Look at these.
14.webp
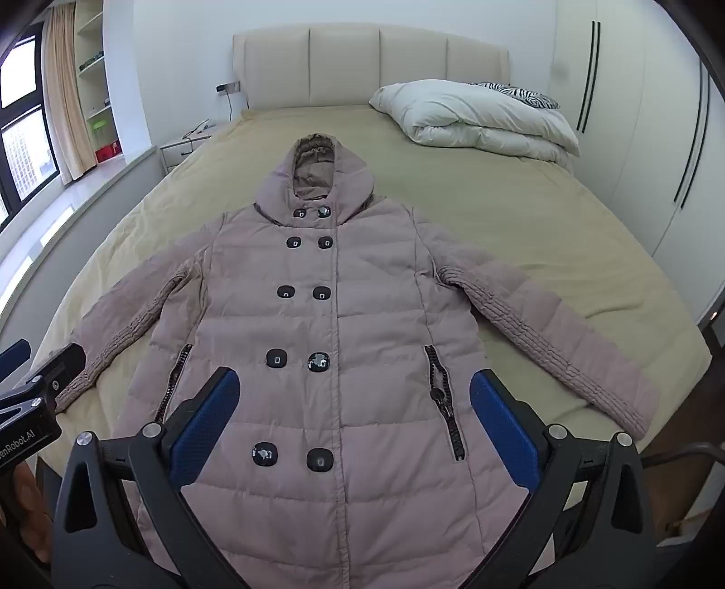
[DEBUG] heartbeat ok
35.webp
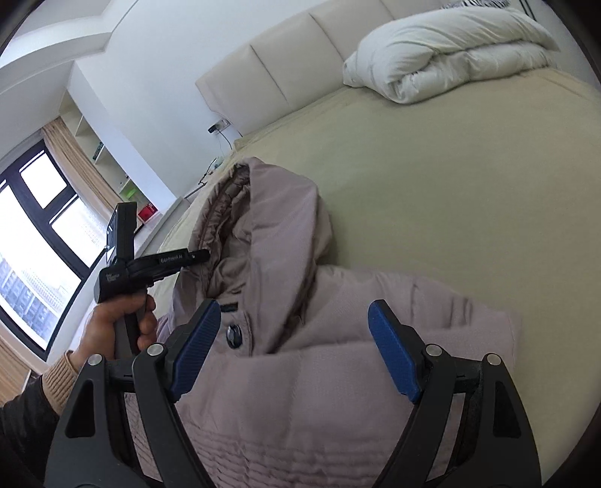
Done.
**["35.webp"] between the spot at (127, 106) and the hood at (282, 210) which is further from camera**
The spot at (127, 106)

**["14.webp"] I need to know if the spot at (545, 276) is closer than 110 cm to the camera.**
Yes

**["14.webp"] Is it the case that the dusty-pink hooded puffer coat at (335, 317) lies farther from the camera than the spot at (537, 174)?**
No

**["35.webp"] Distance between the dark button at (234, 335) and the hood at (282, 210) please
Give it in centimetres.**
15.1 cm

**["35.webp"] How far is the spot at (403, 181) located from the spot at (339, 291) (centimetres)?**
28.2 cm

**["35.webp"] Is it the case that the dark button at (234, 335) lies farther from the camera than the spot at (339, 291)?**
Yes

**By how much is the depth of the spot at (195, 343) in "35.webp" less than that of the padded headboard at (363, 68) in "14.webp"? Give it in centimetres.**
147.7 cm

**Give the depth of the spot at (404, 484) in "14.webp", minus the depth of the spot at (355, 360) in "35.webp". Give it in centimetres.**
12.6 cm

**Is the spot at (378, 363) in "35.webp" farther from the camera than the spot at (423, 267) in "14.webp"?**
No

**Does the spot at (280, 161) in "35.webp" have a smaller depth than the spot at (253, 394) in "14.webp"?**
No

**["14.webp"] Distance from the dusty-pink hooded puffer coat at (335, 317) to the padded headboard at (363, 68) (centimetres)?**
204.6 cm

